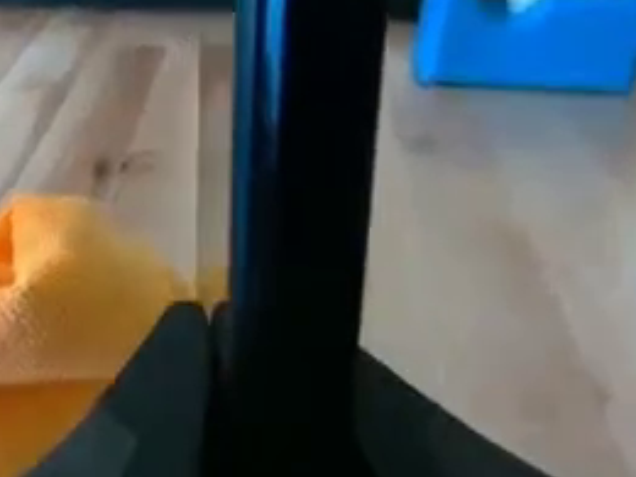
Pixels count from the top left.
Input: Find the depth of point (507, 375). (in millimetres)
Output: 281 millimetres
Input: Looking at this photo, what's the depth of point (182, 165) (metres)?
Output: 0.378 metres
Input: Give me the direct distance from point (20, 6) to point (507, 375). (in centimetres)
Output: 43.7 centimetres
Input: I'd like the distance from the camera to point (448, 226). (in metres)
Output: 0.354 metres
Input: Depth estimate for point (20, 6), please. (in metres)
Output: 0.543 metres
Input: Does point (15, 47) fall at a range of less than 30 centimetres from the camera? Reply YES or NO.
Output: NO
